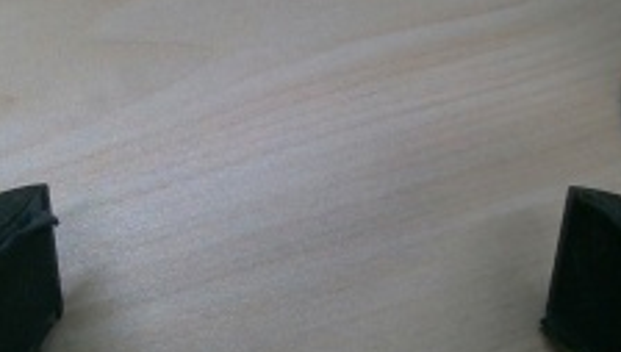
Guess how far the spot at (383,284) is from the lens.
107 millimetres
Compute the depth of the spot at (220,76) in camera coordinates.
126 millimetres
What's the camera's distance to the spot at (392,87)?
128 millimetres
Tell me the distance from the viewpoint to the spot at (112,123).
118 millimetres
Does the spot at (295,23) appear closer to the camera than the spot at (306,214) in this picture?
nope
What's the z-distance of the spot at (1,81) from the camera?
120 millimetres
